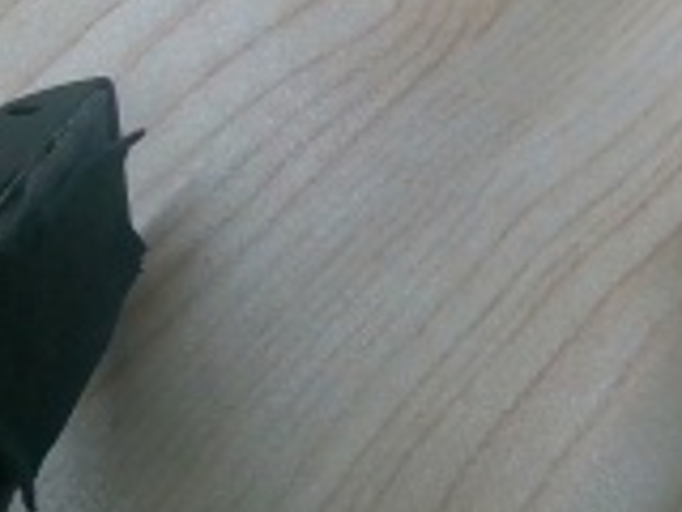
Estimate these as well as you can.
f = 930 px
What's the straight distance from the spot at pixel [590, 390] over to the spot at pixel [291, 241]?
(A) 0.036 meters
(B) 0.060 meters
(A) 0.036 meters
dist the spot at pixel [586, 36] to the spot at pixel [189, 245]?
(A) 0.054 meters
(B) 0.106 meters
(A) 0.054 meters
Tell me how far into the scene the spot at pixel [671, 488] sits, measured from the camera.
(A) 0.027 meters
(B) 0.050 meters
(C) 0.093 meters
(C) 0.093 meters
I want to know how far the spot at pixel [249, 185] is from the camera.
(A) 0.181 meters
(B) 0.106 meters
(B) 0.106 meters
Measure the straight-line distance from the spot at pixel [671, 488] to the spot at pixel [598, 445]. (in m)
0.008 meters.
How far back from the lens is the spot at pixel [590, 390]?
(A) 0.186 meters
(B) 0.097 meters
(B) 0.097 meters
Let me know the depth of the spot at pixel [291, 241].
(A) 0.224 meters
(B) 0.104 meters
(B) 0.104 meters
